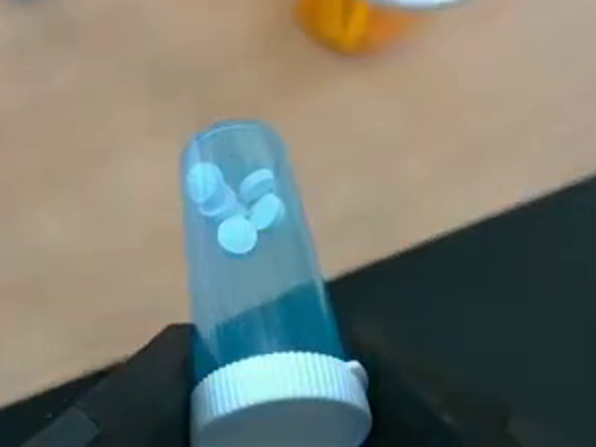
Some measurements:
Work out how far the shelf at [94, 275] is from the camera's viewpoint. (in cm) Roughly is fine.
Depth: 20cm.
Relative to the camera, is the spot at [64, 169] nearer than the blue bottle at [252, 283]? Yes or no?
no
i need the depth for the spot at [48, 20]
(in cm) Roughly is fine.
Its depth is about 19cm.
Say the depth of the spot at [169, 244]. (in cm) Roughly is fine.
It's 20cm away.
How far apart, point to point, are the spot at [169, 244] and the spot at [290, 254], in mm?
Around 104mm.
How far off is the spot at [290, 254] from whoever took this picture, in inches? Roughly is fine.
Around 4in.
